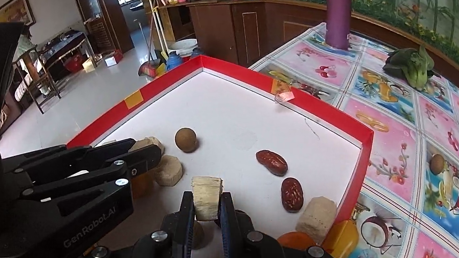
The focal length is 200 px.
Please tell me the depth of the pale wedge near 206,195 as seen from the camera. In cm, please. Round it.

about 12 centimeters

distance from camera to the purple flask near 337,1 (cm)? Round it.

about 28 centimeters

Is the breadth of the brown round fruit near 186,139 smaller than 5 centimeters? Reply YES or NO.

YES

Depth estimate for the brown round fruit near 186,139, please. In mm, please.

about 186 millimeters

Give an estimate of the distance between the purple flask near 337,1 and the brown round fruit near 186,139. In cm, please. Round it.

about 45 centimeters

